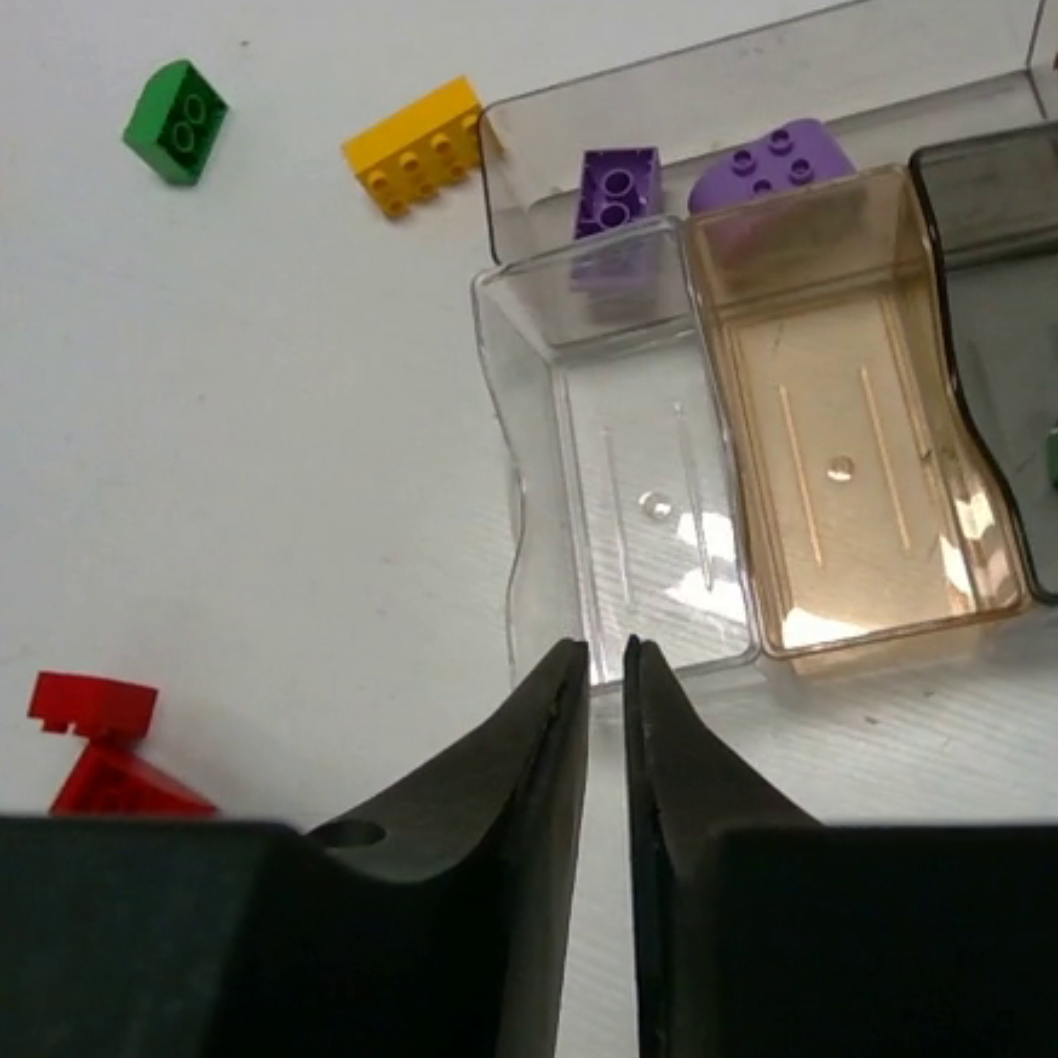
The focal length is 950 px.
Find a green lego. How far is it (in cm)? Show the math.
Position in the image: (175, 122)
Edge pixels: (155, 170), (197, 73)
Size in the image = √((197 - 155)² + (170 - 73)²) = 106 px
Real size ≈ 5.3 cm
Depth = focal length × real size / size in the image = 950 × 5.3 / 106 = 47.5 cm
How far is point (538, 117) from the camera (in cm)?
37.7
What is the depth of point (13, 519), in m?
0.437
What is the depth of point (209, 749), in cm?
38.5
